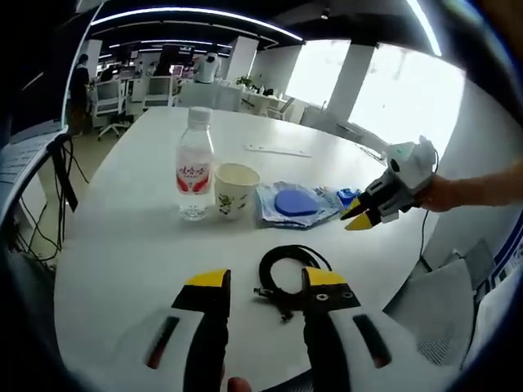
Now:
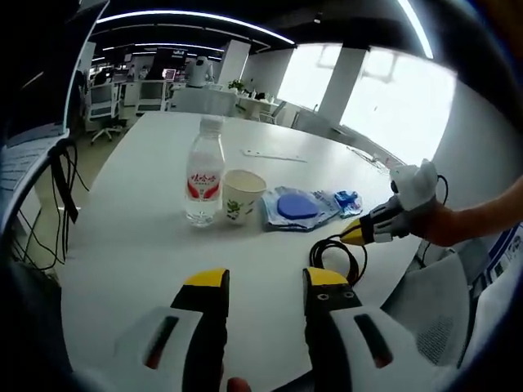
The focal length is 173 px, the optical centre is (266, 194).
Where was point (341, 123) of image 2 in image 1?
[349, 120]
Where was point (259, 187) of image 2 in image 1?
[251, 181]
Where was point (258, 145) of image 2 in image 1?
[261, 140]
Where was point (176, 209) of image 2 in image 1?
[171, 203]
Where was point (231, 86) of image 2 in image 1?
[239, 82]
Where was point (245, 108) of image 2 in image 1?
[253, 104]
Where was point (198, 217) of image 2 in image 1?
[190, 211]
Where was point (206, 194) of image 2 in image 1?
[195, 187]
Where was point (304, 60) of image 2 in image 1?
[312, 57]
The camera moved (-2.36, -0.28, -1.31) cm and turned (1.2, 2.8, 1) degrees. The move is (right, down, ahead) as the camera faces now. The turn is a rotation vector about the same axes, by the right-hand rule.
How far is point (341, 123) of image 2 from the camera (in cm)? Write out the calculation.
Same point in image 1: (349, 120)
Lens distortion: too large to triangulate
Estimated depth ≈ 279.9 cm
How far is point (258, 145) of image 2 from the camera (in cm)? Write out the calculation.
Same point in image 1: (261, 140)
Lens distortion: small
Without the rotation = (261, 140) rotated by (-1.2, -2.8, -1) degrees = (252, 144)
Shift in x = 252 - 258 = -6 px, too small to triangulate
Estimated depth ≈ 69.3 cm
